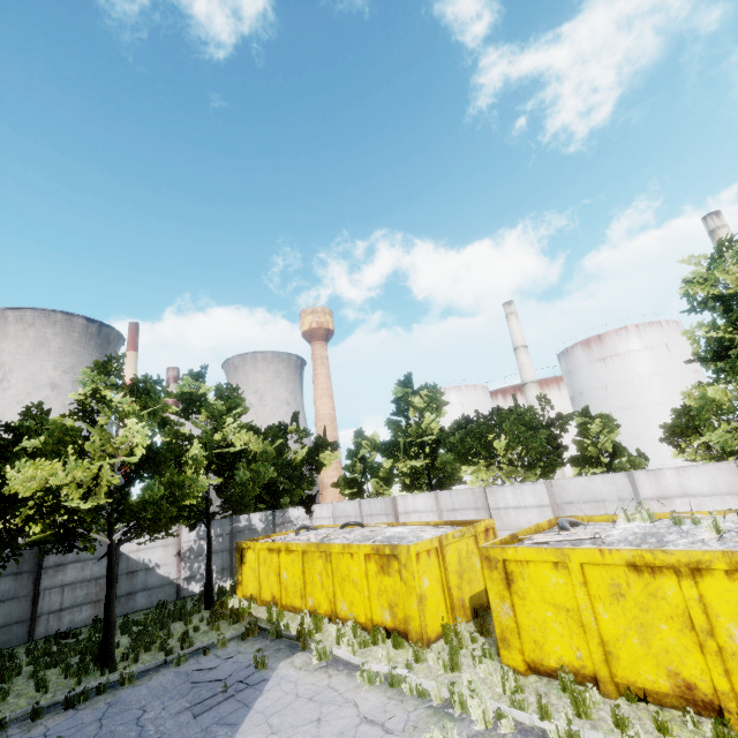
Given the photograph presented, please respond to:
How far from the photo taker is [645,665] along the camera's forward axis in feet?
22.2

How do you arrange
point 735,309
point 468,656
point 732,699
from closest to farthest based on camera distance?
point 732,699
point 468,656
point 735,309

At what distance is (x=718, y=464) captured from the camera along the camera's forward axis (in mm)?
11625

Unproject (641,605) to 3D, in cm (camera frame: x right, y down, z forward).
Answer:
(510, 444, 691)

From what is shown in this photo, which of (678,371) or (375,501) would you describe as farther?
(678,371)

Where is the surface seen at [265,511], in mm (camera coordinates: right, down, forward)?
(-6769, 9341, 24203)

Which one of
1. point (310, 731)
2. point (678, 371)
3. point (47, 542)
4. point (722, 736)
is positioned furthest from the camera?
point (678, 371)

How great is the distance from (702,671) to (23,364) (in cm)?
9156

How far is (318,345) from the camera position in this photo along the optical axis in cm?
7894

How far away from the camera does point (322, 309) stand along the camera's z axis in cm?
7975

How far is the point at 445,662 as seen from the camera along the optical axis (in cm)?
893

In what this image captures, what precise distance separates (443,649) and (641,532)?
5.92 m

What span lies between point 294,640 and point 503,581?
24.4 ft

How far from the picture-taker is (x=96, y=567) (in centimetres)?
1770

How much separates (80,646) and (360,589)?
10560mm

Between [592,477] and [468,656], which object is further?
[592,477]

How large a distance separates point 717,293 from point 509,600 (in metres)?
14.0

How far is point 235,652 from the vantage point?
38.0ft

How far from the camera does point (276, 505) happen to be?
1006 inches

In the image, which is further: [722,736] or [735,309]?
[735,309]

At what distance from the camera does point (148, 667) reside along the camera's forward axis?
11211 millimetres

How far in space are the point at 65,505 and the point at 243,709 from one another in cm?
826

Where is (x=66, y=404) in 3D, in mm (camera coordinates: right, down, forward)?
(-56191, 6529, 68500)
